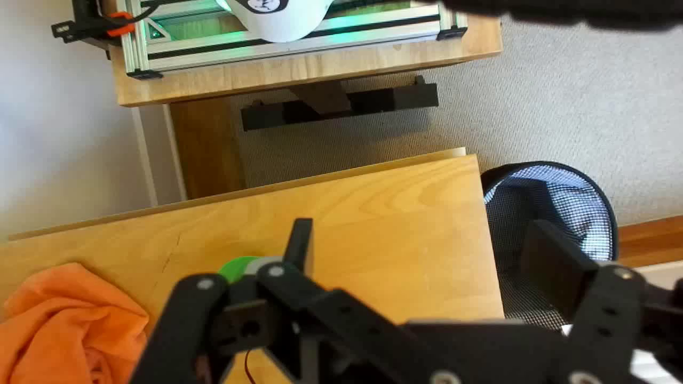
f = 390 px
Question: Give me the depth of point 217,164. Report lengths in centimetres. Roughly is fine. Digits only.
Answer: 140

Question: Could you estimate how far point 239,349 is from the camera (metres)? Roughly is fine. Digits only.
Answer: 0.11

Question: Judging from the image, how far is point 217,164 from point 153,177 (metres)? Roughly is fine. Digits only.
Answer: 0.22

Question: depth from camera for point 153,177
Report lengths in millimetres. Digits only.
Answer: 1273

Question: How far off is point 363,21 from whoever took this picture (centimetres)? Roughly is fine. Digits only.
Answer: 56

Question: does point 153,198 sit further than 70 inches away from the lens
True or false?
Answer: False.

